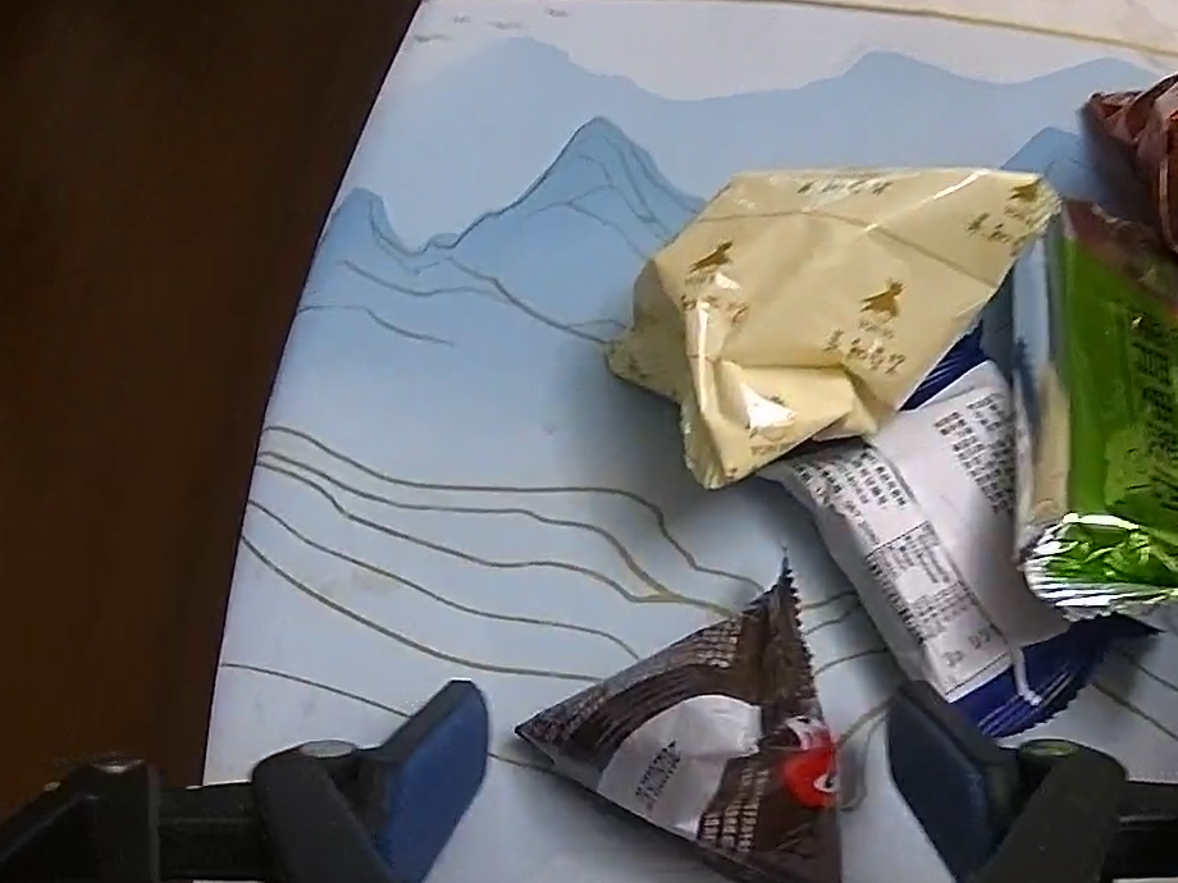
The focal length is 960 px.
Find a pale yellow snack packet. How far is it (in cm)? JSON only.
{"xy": [795, 314], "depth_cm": 16.2}
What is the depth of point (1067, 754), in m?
0.100
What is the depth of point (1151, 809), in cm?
8.5
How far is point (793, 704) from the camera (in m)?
0.142
